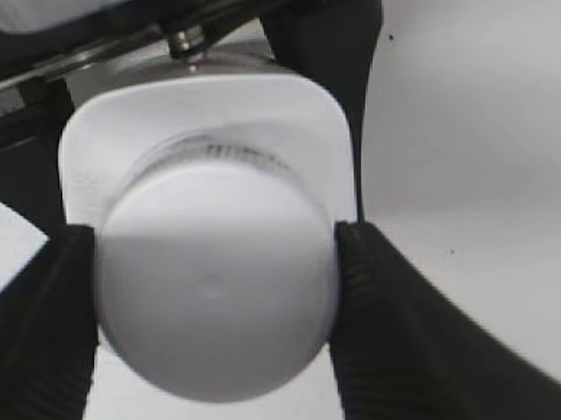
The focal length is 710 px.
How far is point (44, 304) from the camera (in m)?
0.090
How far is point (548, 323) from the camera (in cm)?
24.2
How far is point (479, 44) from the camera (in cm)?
23.0
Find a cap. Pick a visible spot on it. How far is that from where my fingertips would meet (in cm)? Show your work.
Where the fingertips would meet: at (216, 276), depth ≈ 12.1 cm
Cap: at (209, 293), depth ≈ 10.9 cm
Ahead = object depth - fingertip depth = 10.9 - 12.1 = -1.2 cm
Right of the fingertips ≈ -0.1 cm
Down from the fingertips ≈ 0.0 cm
Total distance = √(ahead² + right² + down²) = √((-1.2)² + (-0.1)² + 0.0²) = 1.2 cm
